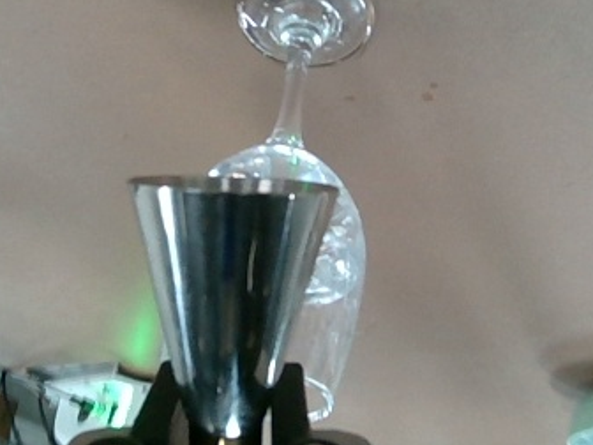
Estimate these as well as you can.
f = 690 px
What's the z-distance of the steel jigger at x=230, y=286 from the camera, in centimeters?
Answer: 12.5
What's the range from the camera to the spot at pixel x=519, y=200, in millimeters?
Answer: 461
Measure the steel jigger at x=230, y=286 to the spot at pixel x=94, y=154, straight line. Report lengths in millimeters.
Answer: 376
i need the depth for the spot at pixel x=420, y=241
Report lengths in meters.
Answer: 0.520
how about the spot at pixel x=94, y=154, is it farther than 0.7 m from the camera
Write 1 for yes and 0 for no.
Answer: 0
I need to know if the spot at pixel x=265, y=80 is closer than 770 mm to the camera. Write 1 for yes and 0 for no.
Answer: 1
